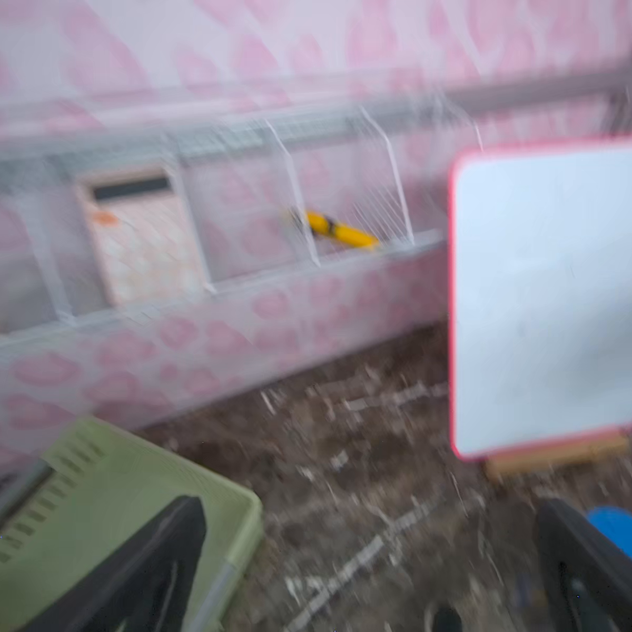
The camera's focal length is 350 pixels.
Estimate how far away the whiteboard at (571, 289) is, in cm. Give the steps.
True size ≈ 32.5 cm
Edge pixels: (571, 142), (572, 440)
Size in pixels = √((572 - 571)² + (440 - 142)²) = 298 px
Depth = focal length · true size / size in pixels = 350 · 32.5 / 298 = 38.2 cm
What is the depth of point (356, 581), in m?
0.41
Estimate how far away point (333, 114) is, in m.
0.45
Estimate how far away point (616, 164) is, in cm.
34.0
